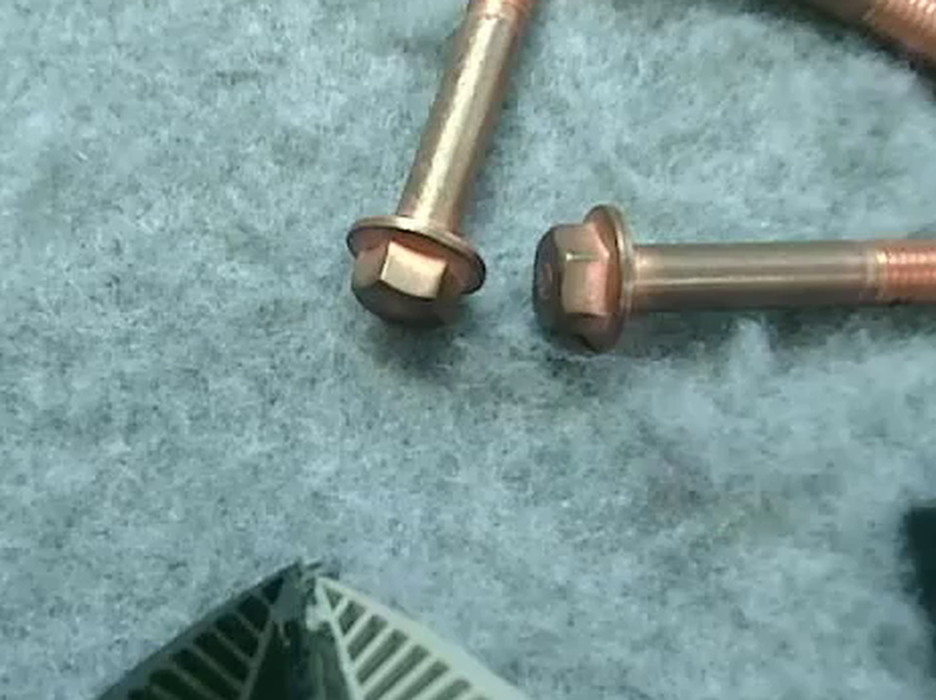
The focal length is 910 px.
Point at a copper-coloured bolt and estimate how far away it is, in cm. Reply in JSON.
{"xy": [417, 266], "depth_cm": 12.6}
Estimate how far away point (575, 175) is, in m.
0.141
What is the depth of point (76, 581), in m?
0.137
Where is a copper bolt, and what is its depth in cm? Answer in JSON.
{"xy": [595, 276], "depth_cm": 12.6}
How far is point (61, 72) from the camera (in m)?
0.143
